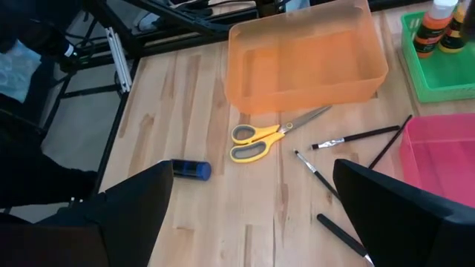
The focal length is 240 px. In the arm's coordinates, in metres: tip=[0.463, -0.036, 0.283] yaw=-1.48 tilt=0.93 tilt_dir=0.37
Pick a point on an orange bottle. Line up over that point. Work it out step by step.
Orange bottle: pixel (438, 17)
Where the gripper would land: (312, 239)
Error right in the image ≈ 0.221 m
Error up in the image ≈ 0.274 m
Image right, in the arm's axes = (cos(yaw), sin(yaw)) = (cos(-1.48), sin(-1.48)) = (0.091, -0.996)
Image up, in the arm's axes = (-sin(yaw), cos(yaw)) = (0.996, 0.091)
Move = error right · image right + error up · image up = 0.221 · (0.091, -0.996) + 0.274 · (0.996, 0.091) = (0.293, -0.195) m
Goal = tip + move = (0.463, -0.036) + (0.293, -0.195) = (0.756, -0.231) m
Length of the move = √(0.293² + (-0.195)²) = 0.352 m
Already lined up (within 0.02 m)? 0.352 ≥ 0.02, so no
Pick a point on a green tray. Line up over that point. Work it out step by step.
Green tray: pixel (442, 74)
Where the gripper would land: (312, 239)
Error right in the image ≈ 0.237 m
Error up in the image ≈ 0.234 m
Image right, in the arm's axes = (cos(yaw), sin(yaw)) = (cos(-1.48), sin(-1.48)) = (0.091, -0.996)
Image up, in the arm's axes = (-sin(yaw), cos(yaw)) = (0.996, 0.091)
Move = error right · image right + error up · image up = 0.237 · (0.091, -0.996) + 0.234 · (0.996, 0.091) = (0.255, -0.215) m
Goal = tip + move = (0.463, -0.036) + (0.255, -0.215) = (0.718, -0.251) m
Length of the move = √(0.255² + (-0.215)²) = 0.334 m
Already lined up (within 0.02 m)? 0.334 ≥ 0.02, so no
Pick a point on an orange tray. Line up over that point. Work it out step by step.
Orange tray: pixel (307, 60)
Where the gripper would land: (312, 239)
Error right in the image ≈ 0.039 m (as if seen from straight overhead; perspective puts the point's pixel left of the landing spot)
Error up in the image ≈ 0.325 m
Image right, in the arm's axes = (cos(yaw), sin(yaw)) = (cos(-1.48), sin(-1.48)) = (0.091, -0.996)
Image up, in the arm's axes = (-sin(yaw), cos(yaw)) = (0.996, 0.091)
Move = error right · image right + error up · image up = 0.039 · (0.091, -0.996) + 0.325 · (0.996, 0.091) = (0.327, -0.009) m
Goal = tip + move = (0.463, -0.036) + (0.327, -0.009) = (0.790, -0.045) m
Length of the move = √(0.327² + (-0.009)²) = 0.327 m
Already lined up (within 0.02 m)? 0.327 ≥ 0.02, so no
